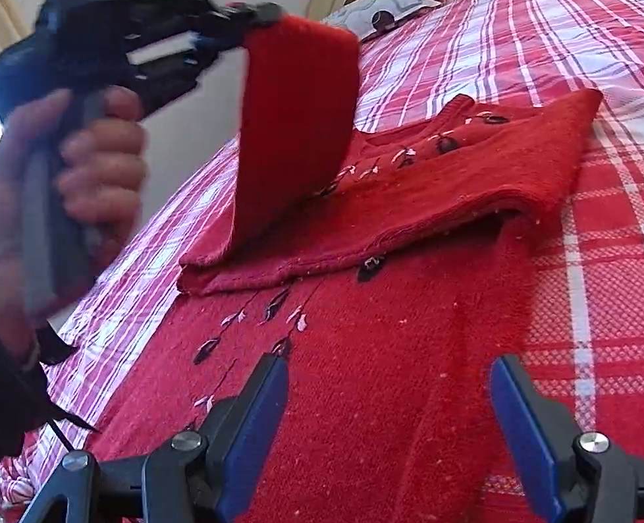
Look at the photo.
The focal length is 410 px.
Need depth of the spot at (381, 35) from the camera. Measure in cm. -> 125.2 cm.
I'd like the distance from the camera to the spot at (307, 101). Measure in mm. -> 271 mm.
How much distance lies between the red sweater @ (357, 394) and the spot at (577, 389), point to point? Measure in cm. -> 9.5 cm.
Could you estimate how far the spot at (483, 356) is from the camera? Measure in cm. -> 14.5 cm.
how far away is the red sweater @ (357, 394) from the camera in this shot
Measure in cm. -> 17.5 cm.
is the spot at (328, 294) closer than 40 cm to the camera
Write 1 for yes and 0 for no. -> 1
